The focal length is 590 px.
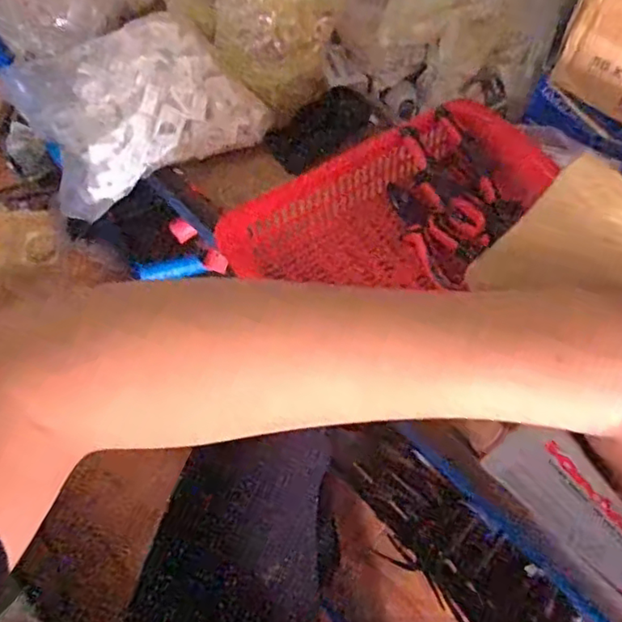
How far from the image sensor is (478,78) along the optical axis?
544mm

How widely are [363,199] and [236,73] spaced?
181mm

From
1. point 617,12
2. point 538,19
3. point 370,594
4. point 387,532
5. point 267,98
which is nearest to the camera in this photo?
point 617,12

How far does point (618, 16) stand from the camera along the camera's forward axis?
0.400 m

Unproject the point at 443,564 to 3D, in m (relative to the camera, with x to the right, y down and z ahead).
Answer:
(0.207, 0.393, 0.911)

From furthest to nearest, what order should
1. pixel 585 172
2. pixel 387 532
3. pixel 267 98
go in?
1. pixel 387 532
2. pixel 267 98
3. pixel 585 172

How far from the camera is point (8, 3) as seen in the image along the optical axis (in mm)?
611

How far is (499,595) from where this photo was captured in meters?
0.882

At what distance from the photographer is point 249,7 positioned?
0.547m

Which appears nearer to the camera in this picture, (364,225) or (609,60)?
(609,60)

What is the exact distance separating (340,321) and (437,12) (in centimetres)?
39.3

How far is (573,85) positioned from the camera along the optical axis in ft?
1.506

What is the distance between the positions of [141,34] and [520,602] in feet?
2.951

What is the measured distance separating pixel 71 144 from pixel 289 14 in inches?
9.95

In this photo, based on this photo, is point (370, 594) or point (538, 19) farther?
point (370, 594)

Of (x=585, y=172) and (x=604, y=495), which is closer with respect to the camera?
(x=604, y=495)

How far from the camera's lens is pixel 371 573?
1047 millimetres

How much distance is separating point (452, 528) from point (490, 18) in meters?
0.724

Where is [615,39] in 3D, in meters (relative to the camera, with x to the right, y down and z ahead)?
(0.217, -0.193, 0.413)

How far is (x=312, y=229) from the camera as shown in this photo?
0.547 metres

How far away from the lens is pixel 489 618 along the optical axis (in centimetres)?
87.8

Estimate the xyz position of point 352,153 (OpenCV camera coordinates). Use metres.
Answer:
(0.037, -0.140, 0.524)
